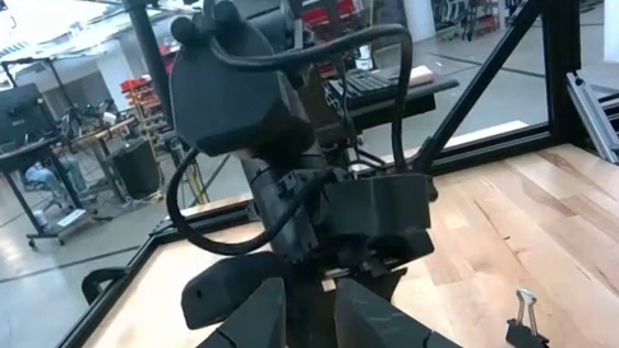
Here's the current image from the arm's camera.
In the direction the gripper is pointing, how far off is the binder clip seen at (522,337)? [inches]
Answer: Still 7.0 in.
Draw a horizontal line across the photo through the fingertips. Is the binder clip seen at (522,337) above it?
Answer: No.
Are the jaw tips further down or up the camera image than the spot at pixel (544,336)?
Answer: The jaw tips are further up in the camera image.
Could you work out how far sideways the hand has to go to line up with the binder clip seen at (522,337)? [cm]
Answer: Roughly 18.7 cm right for the binder clip seen at (522,337).
